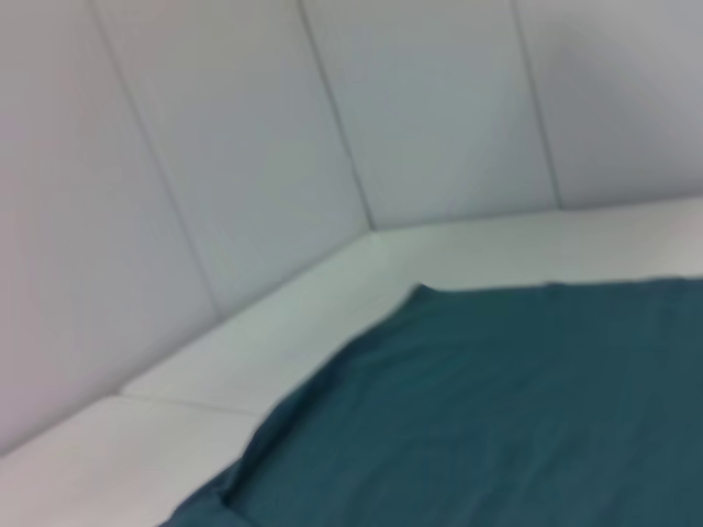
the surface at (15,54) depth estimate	84.0 cm
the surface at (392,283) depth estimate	94.9 cm
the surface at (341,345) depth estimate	79.2 cm
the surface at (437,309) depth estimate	78.3 cm
